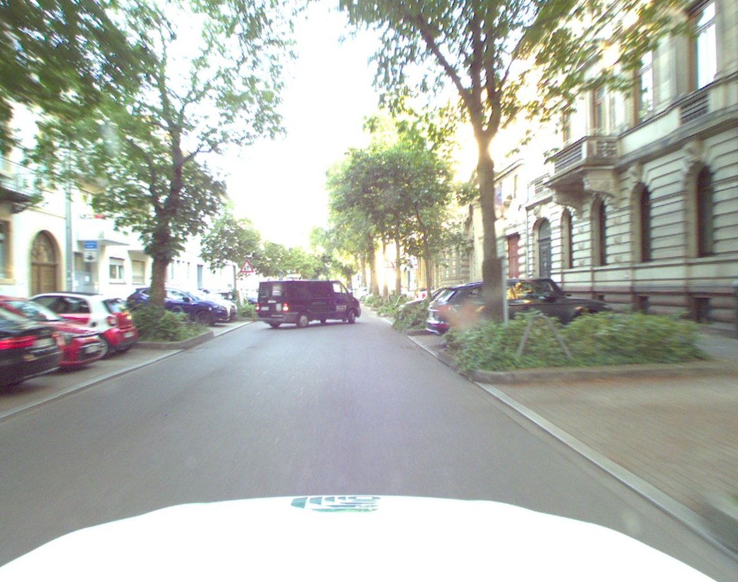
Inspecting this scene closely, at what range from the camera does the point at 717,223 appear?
13.3m

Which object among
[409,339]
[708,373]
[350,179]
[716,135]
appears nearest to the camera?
[708,373]

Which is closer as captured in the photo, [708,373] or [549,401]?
[549,401]

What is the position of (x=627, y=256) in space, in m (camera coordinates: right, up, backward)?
(7.66, 1.03, -17.25)

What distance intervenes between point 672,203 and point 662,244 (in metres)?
1.11

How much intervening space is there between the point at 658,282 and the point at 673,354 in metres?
6.73

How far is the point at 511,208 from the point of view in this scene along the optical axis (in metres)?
28.8

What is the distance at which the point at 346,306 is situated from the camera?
2438 cm

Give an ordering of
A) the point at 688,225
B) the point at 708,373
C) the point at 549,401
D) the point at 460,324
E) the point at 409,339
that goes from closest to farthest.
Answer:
the point at 549,401, the point at 708,373, the point at 460,324, the point at 688,225, the point at 409,339

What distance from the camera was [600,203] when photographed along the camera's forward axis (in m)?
19.4

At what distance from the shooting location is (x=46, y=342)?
836 cm

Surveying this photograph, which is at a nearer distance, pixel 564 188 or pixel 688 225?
pixel 688 225

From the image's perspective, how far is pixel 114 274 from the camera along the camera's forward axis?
28.3 metres

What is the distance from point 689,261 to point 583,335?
5161 mm

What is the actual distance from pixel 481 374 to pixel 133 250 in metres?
24.1

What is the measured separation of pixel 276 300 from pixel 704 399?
16.8 meters

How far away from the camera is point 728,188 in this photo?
1297 centimetres

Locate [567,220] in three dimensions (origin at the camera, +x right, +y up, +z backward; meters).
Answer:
(7.59, 2.73, -22.08)

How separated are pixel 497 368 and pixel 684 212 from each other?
8.36 meters

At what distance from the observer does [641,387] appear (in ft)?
27.0

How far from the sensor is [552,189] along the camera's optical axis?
20259 millimetres

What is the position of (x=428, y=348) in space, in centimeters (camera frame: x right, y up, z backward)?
(144, -145, -1415)

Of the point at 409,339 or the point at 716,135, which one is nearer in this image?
the point at 716,135
